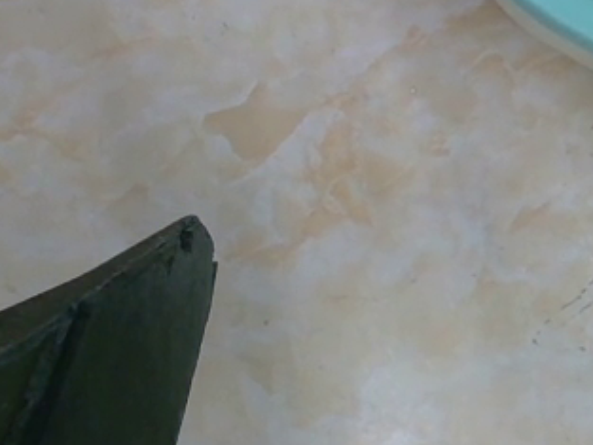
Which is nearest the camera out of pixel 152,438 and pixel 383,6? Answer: pixel 152,438
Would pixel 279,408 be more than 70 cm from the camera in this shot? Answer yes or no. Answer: no
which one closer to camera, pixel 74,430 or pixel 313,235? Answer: pixel 74,430
